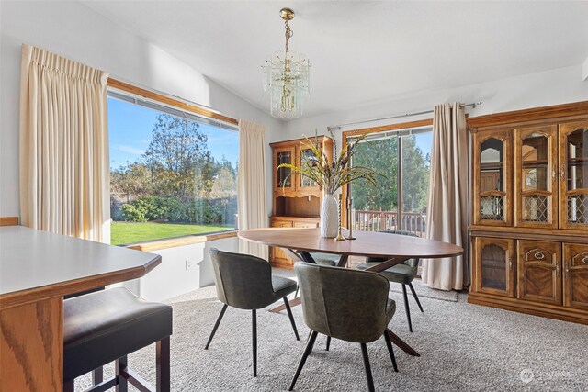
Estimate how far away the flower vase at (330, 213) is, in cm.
244.1
